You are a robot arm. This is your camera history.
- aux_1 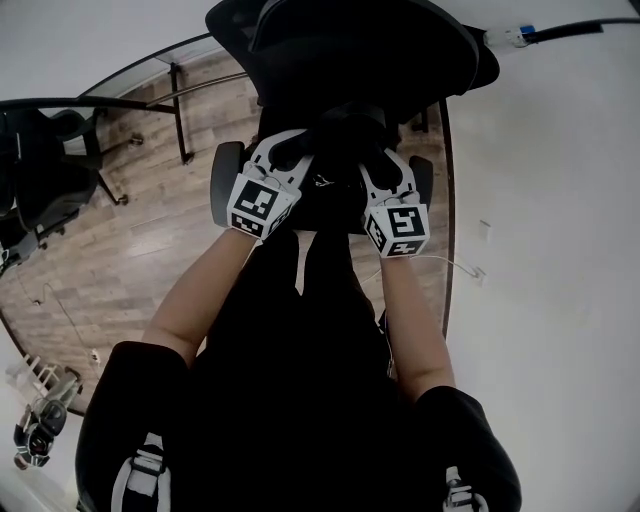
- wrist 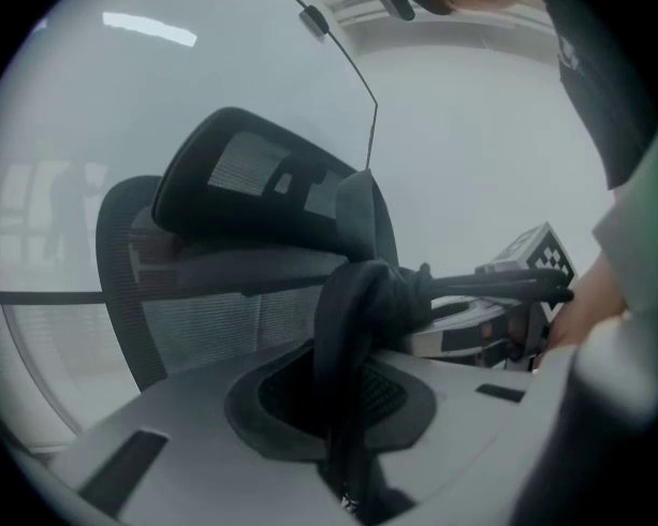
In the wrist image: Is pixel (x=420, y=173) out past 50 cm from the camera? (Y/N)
Y
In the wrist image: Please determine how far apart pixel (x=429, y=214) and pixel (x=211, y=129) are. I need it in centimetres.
83.6
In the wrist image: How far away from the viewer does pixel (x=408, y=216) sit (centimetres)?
73.5
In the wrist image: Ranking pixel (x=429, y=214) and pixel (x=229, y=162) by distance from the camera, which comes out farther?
pixel (x=429, y=214)
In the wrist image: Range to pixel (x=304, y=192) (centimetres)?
25.6
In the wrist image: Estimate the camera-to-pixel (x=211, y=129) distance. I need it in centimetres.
11.8
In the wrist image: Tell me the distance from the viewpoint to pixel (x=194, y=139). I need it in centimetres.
10.9
